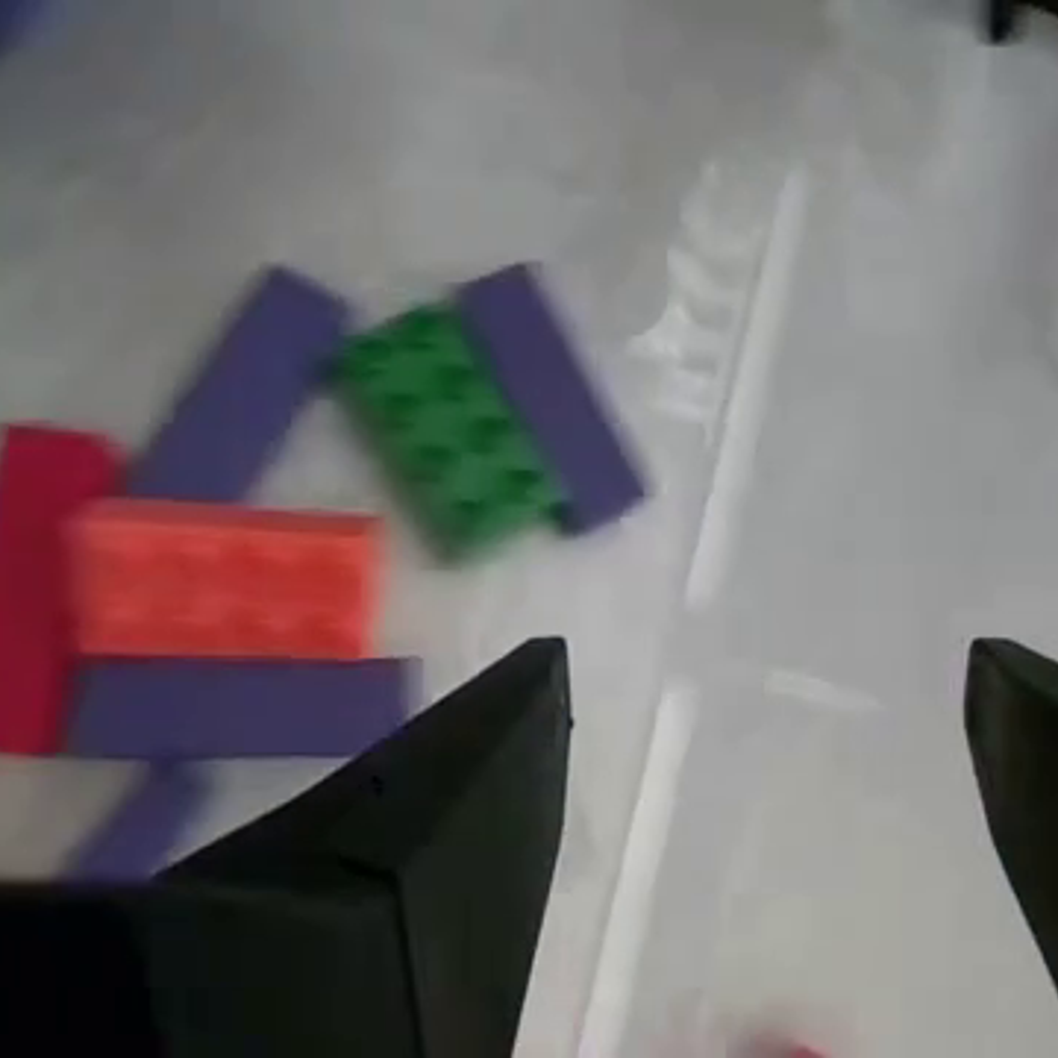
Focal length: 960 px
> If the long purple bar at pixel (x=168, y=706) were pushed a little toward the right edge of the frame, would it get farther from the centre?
no
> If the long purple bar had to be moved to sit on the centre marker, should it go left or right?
right
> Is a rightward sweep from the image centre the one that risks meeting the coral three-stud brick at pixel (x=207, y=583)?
no
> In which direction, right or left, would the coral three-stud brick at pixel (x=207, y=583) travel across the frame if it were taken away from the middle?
left
